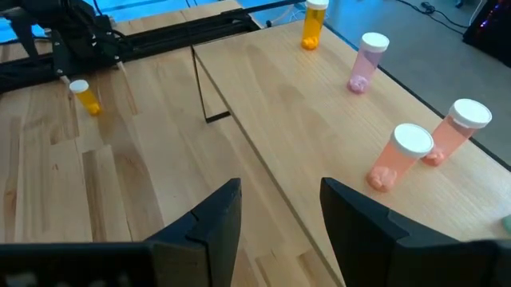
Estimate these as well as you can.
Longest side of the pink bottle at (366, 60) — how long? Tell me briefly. Estimated 65 mm.
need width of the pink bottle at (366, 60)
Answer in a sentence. It measures about 25 mm.
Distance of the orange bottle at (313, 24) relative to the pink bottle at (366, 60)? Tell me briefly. Straight line: 95 mm.
